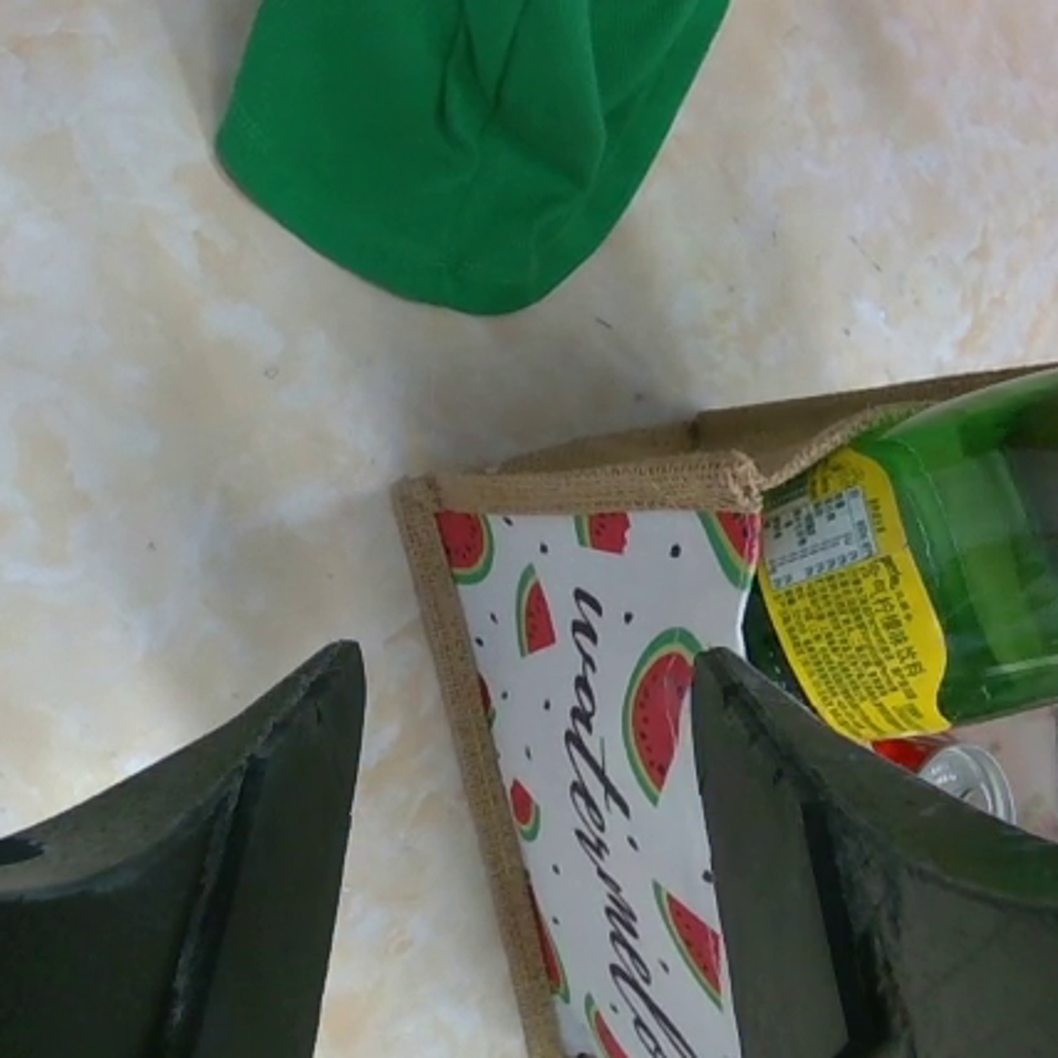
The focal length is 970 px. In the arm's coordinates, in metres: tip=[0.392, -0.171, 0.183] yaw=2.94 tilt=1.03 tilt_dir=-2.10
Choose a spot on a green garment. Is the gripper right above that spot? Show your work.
Green garment: at (447, 115)
Where the gripper would land: (279, 650)
Error right in the picture ~ 0.041 m
Error up in the picture ~ 0.167 m
Picture right, in the arm's axes = (cos(yaw), sin(yaw)) = (cos(2.94), sin(2.94)) = (-0.980, 0.200)
Picture up, in the arm's axes = (-sin(yaw), cos(yaw)) = (-0.200, -0.980)
Move = error right * picture right + error up * picture up = 0.041 * (-0.980, 0.200) + 0.167 * (-0.200, -0.980) = (-0.074, -0.155) m
Target = tip + move = (0.392, -0.171) + (-0.074, -0.155) = (0.318, -0.326) m
Length of the move = sqrt((-0.074)**2 + (-0.155)**2) = 0.172 m
Lined up (within 0.02 m)? 0.172 >= 0.02, so no
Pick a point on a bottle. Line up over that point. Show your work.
Bottle: at (1036, 541)
Where the gripper would land: (279, 650)
Error right in the picture ~ 0.096 m
Error up in the picture ~ 0.023 m
Picture right, in the arm's axes = (cos(yaw), sin(yaw)) = (cos(2.94), sin(2.94)) = (-0.980, 0.200)
Picture up, in the arm's axes = (-sin(yaw), cos(yaw)) = (-0.200, -0.980)
Move = error right * picture right + error up * picture up = 0.096 * (-0.980, 0.200) + 0.023 * (-0.200, -0.980) = (-0.099, -0.003) m
Target = tip + move = (0.392, -0.171) + (-0.099, -0.003) = (0.293, -0.174) m
Length of the move = sqrt((-0.099)**2 + (-0.003)**2) = 0.099 m
Lined up before the move (within 0.02 m)? 0.099 >= 0.02, so no
